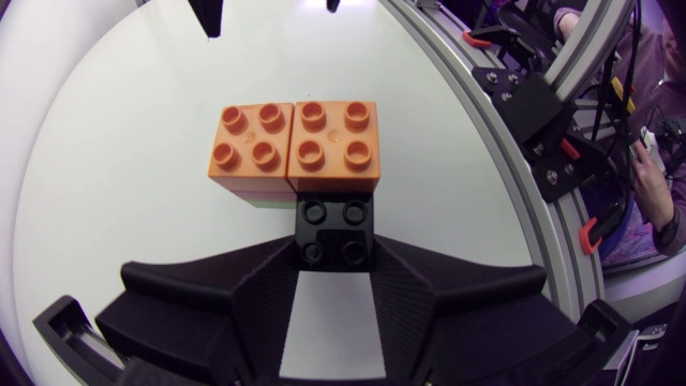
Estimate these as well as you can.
Operator: If you measured straight from the black brick near (334, 219) to point (136, 204) with a ruler, what would you get? Report lengths in cm. Round it.
Robot: Just about 21 centimeters.
Operator: what is distance of point (373, 169) to the camera
Report lengths in cm. Round it.
Robot: Point (373, 169) sits about 8 centimeters away.
Operator: The black brick near (334, 219) and point (393, 159): which of them is farther from the lens?
Robot: Point (393, 159) is further.
Operator: Quick one: depth of point (136, 204)? Report lengths in cm. Round it.
Robot: Estimated at 18 centimeters.
Operator: What's the range from the camera to point (394, 61)? Report lengths in cm. Round it.
Robot: It's roughly 27 centimeters from the lens.
Operator: Does point (238, 67) fall at a range of less than 10 centimeters from the camera?
Robot: No.
